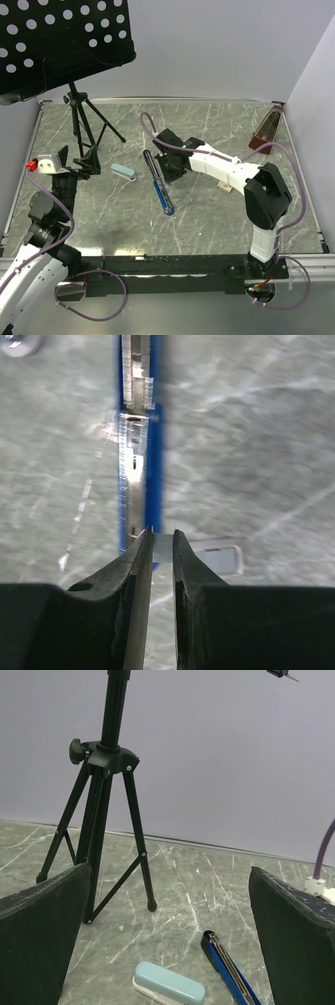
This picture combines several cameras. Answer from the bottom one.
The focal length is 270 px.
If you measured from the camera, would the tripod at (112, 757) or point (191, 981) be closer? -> The tripod at (112, 757).
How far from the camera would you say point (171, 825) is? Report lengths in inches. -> About 29.6 inches.
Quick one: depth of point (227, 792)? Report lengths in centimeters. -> About 70.1 centimeters.
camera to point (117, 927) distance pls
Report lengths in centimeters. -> About 48.6 centimeters.
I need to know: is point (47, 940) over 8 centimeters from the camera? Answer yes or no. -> Yes.
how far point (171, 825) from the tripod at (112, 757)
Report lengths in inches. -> About 18.2 inches.
